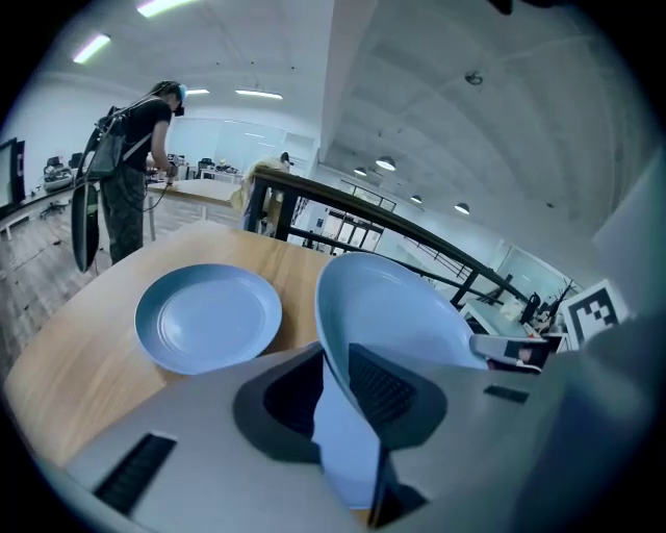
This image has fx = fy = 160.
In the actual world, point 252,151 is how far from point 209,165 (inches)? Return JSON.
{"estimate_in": 50.9}
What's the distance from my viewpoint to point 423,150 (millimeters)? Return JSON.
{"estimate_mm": 3644}
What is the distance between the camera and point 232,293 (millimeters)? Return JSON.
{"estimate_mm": 290}
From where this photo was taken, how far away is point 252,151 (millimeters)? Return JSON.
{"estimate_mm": 3673}
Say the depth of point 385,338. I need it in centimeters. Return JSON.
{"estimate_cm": 16.2}
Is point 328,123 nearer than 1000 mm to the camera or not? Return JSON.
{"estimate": false}
